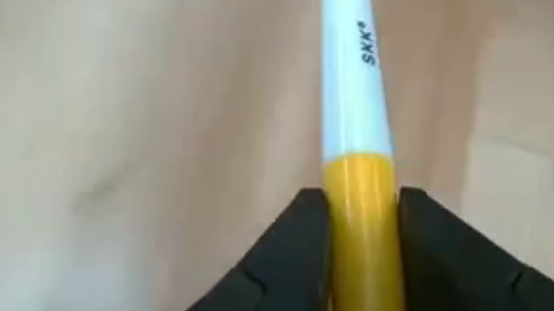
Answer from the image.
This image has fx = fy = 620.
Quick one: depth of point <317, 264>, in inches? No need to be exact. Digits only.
3
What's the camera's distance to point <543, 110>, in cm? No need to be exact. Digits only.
15
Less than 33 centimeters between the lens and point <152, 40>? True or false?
True
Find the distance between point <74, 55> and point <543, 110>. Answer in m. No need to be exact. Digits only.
0.11
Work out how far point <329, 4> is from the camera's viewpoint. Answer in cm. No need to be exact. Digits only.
13
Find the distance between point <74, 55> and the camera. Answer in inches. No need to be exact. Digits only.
6
